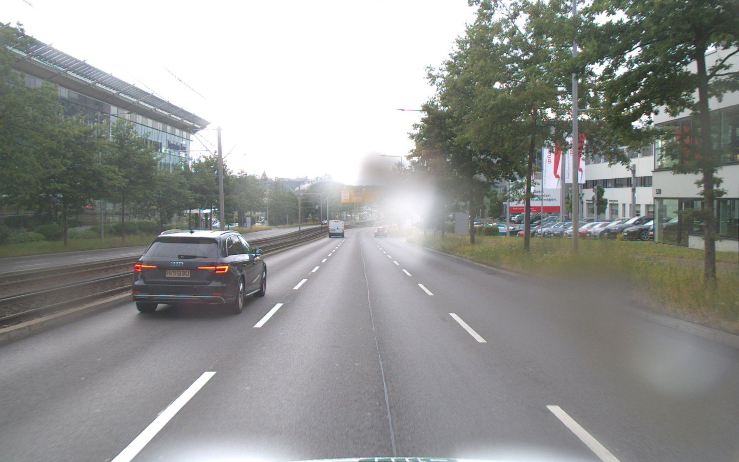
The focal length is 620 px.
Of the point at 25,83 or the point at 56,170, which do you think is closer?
the point at 25,83

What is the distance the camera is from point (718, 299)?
1009cm

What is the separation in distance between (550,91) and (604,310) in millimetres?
11950

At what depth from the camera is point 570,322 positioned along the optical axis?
1014 cm

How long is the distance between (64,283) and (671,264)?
16.3 m

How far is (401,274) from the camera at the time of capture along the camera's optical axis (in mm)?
20370

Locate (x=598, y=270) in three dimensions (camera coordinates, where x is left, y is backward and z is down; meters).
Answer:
(-5.67, -15.80, 1.04)

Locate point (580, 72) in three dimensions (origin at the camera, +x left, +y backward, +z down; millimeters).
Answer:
(-4334, -13172, -3131)

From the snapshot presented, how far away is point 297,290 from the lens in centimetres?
1519

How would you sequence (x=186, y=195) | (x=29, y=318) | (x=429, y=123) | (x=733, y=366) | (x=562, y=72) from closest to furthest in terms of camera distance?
(x=733, y=366), (x=29, y=318), (x=562, y=72), (x=429, y=123), (x=186, y=195)

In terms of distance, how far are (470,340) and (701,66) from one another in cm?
723

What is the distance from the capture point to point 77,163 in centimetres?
4956

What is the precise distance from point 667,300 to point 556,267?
300 inches

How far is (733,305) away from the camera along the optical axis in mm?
9500

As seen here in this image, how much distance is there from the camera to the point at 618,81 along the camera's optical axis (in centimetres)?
1181

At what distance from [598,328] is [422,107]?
1062 inches

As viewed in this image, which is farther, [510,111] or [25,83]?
[25,83]

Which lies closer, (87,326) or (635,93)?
(87,326)

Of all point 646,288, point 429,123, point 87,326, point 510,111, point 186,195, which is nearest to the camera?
point 87,326

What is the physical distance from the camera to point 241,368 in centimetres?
677

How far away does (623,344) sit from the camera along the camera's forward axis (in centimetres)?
832

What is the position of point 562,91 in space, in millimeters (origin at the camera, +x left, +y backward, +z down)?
(-6856, -22723, -4717)

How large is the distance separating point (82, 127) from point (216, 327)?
4536 cm
